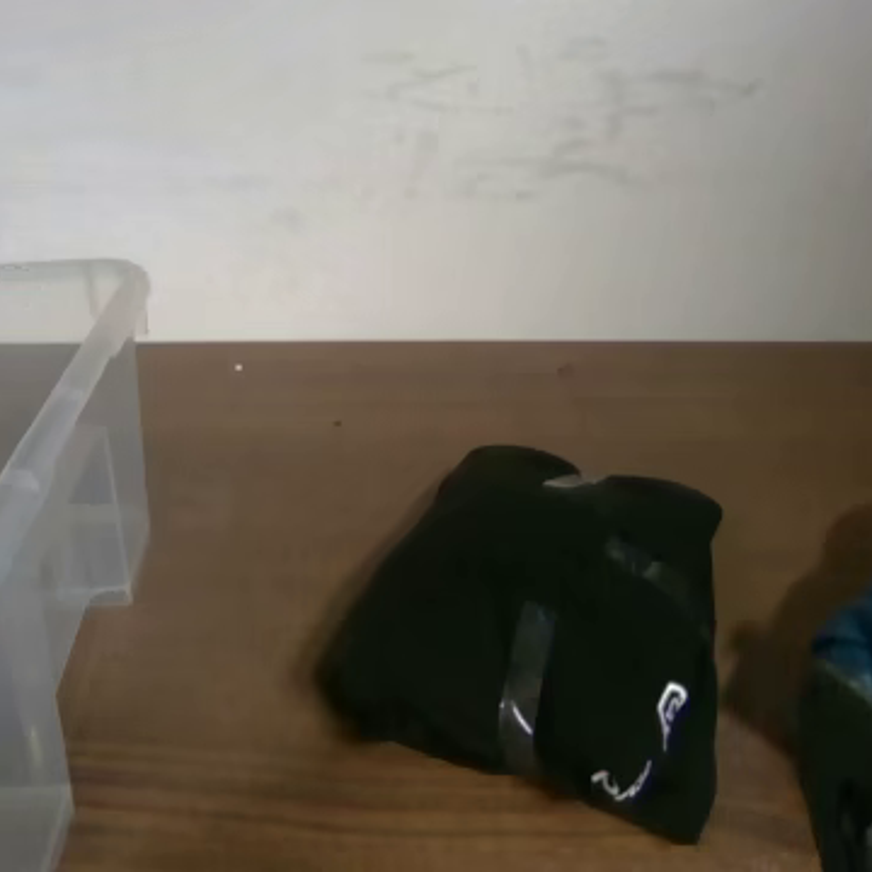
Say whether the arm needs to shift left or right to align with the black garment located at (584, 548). Right.
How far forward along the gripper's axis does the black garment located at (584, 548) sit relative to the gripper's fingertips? About 7.5 inches.
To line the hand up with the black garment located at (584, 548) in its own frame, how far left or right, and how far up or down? Right by 3.5 inches, down by 3.9 inches.
